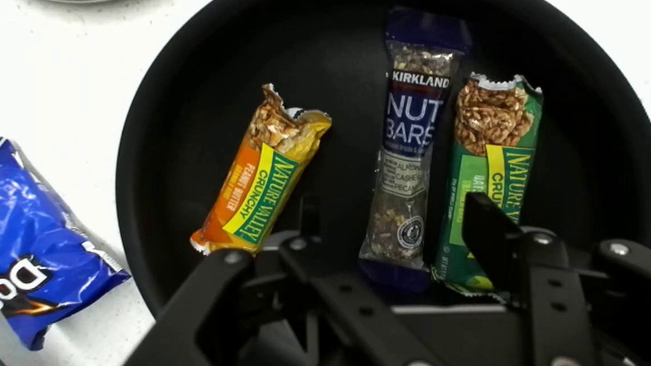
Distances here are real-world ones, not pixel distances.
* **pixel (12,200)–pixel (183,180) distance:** 5.3in
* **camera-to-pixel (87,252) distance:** 11.9in
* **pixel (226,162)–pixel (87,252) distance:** 5.2in
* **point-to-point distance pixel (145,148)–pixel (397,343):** 7.9in
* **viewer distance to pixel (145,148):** 9.1in
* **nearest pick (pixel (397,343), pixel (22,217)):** pixel (397,343)
